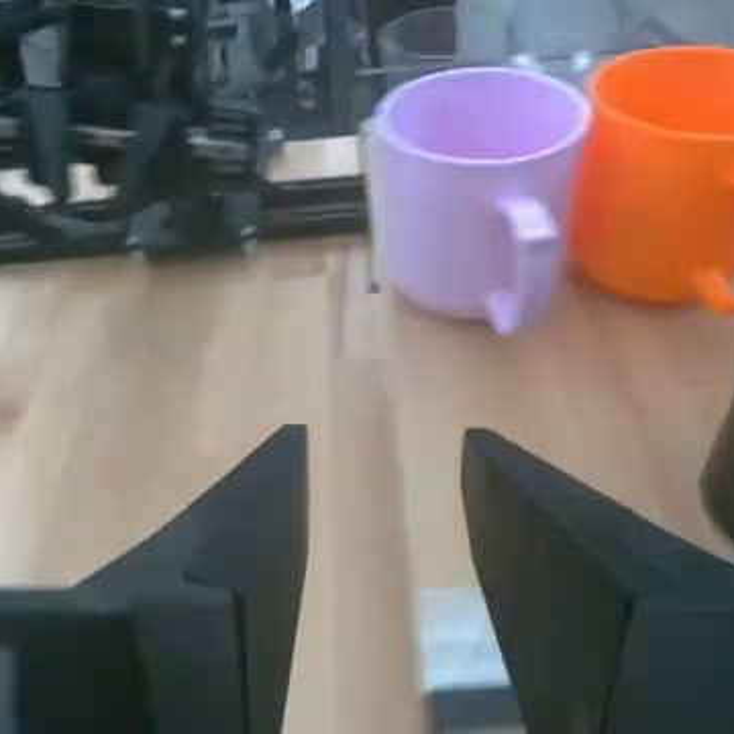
left-right and up-down from the gripper's centerline to the orange mug at (704, 109):
right: 6.3 inches and up: 2.4 inches
fingertip line-up move for the lilac mug at (478, 129):
right: 2.4 inches and up: 2.0 inches
the orange mug at (704, 109) forward distance from tips along the tool axis:
8.7 inches
the lilac mug at (478, 129) distance along gripper axis:
9.2 inches
